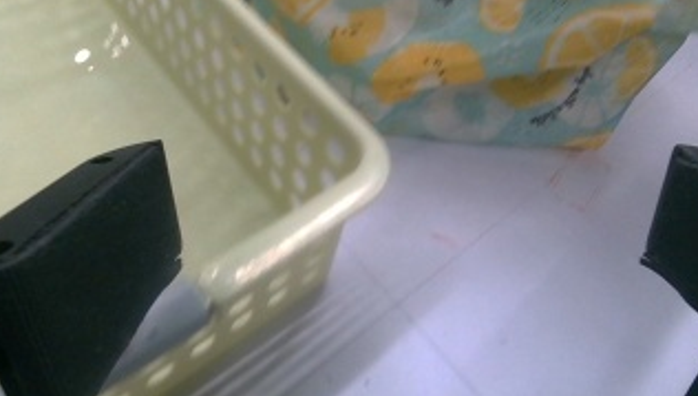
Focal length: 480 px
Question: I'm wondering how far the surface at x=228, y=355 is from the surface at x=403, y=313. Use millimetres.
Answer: 71 millimetres

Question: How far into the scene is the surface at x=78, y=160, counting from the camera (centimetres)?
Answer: 22 centimetres

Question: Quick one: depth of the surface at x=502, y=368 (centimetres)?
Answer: 19 centimetres

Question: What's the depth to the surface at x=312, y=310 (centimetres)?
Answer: 20 centimetres

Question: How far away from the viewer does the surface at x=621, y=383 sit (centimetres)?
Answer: 19 centimetres

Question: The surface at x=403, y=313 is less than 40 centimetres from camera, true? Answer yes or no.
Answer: yes

